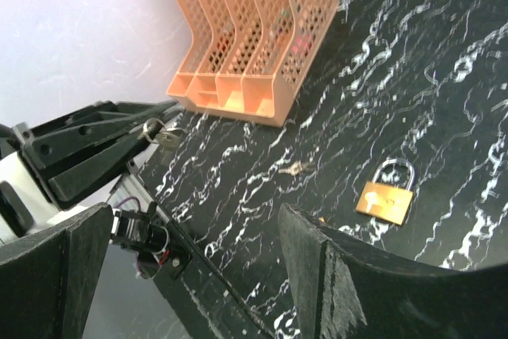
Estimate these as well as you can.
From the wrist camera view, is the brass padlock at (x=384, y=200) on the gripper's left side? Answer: No.
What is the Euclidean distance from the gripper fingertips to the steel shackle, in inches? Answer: Approximately 17.6 in.
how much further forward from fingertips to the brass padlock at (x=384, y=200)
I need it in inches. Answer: Approximately 6.9 in.
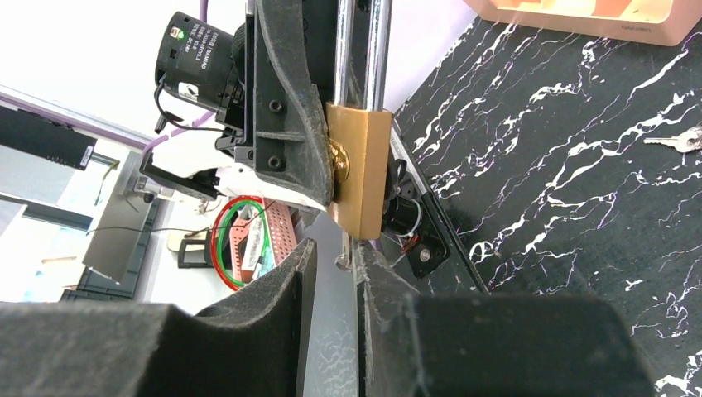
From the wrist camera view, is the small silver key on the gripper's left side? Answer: No.
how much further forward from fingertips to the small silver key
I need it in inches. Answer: Approximately 6.6 in.
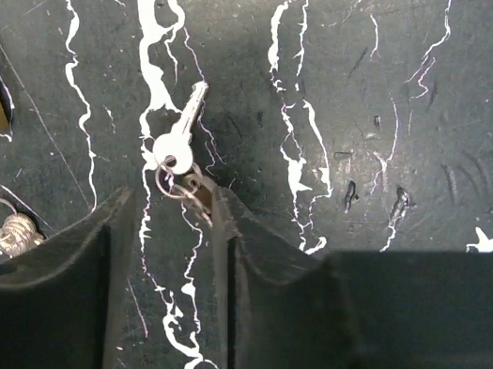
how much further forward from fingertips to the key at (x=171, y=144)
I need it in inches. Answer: Approximately 1.4 in.
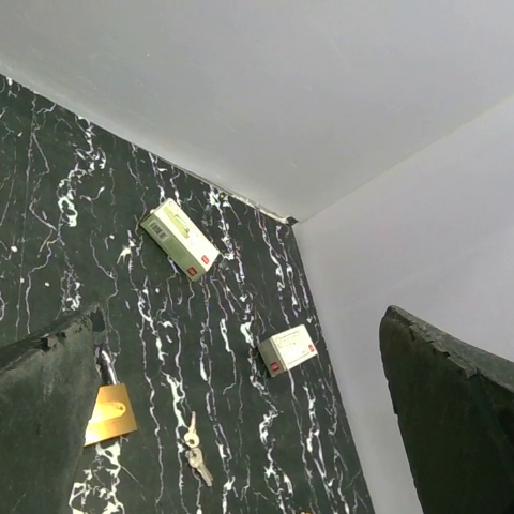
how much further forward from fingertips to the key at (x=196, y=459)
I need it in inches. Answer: Approximately 3.2 in.
